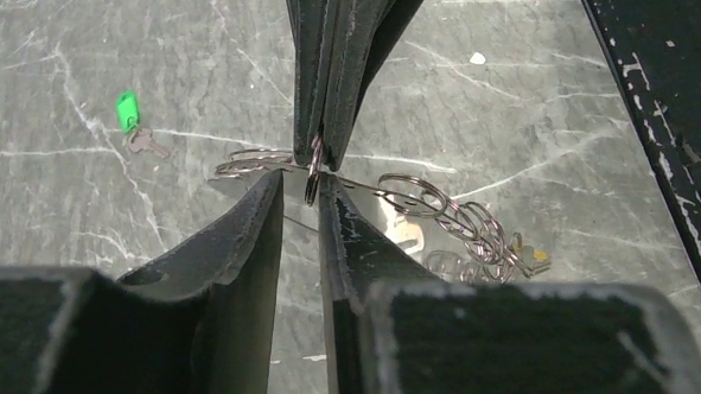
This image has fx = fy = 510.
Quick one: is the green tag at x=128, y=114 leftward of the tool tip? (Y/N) Y
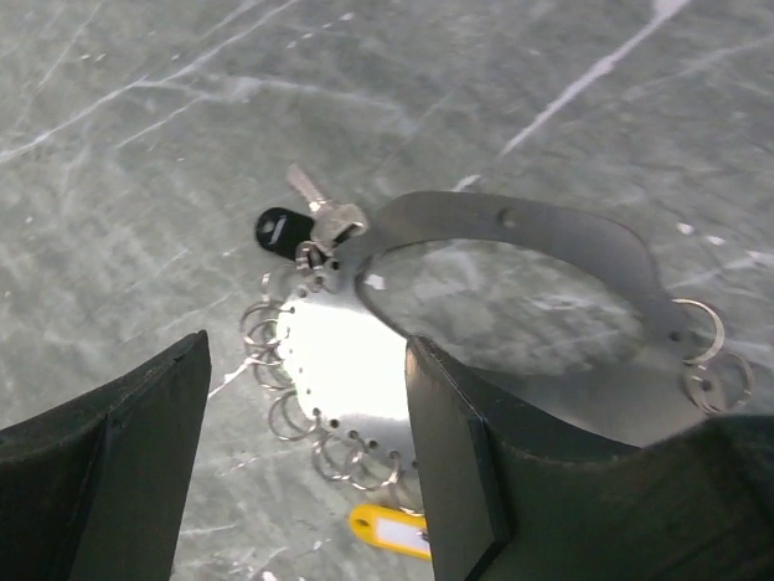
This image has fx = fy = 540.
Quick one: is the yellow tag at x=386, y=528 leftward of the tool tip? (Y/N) N
